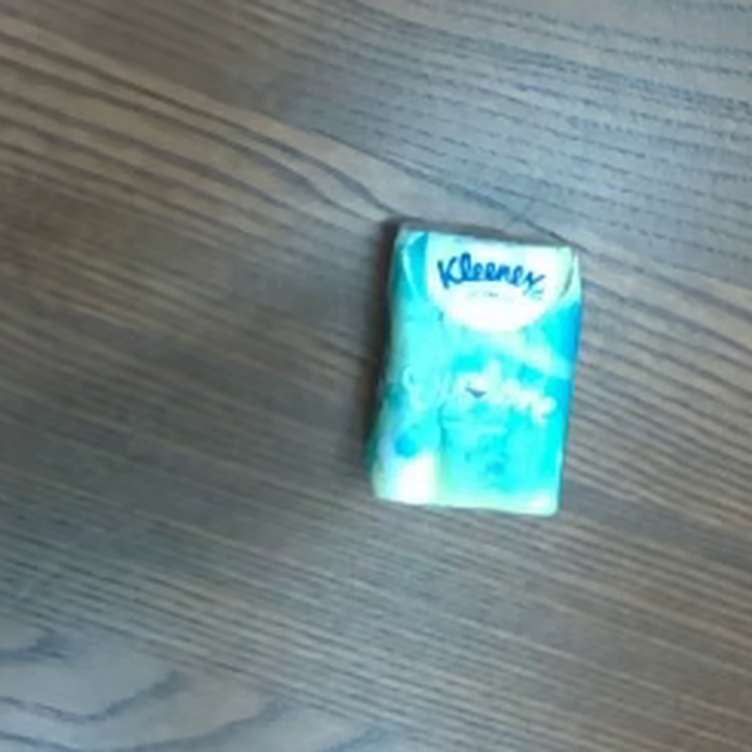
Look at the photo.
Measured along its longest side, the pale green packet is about seven centimetres.
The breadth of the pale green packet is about five centimetres.
